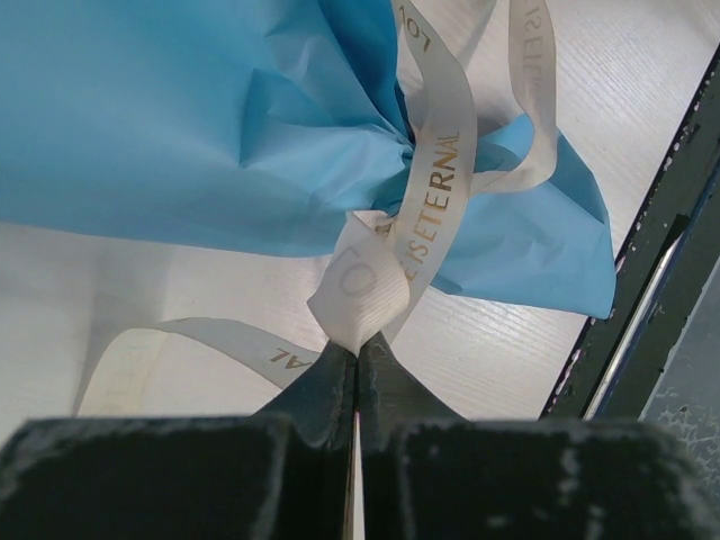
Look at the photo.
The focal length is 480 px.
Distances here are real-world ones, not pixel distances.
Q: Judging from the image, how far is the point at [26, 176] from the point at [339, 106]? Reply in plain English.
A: About 11.1 cm apart.
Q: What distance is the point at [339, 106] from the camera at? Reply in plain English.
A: 19.3 cm or so.
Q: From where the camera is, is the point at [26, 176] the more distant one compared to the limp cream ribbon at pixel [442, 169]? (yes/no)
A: No.
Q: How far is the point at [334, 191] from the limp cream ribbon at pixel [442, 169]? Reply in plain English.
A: The distance is about 4.4 cm.
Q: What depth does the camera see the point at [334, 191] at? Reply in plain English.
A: The depth is 19.1 cm.
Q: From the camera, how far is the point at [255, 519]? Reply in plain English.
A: Looks like 3.0 cm.
